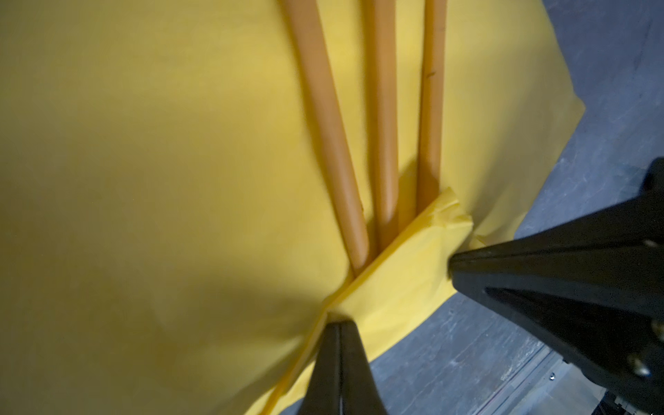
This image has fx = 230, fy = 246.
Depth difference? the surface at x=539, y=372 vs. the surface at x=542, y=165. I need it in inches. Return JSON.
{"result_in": 5.0}
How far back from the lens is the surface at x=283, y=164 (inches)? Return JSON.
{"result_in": 2.7}
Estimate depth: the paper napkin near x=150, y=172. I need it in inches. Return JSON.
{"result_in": 2.2}
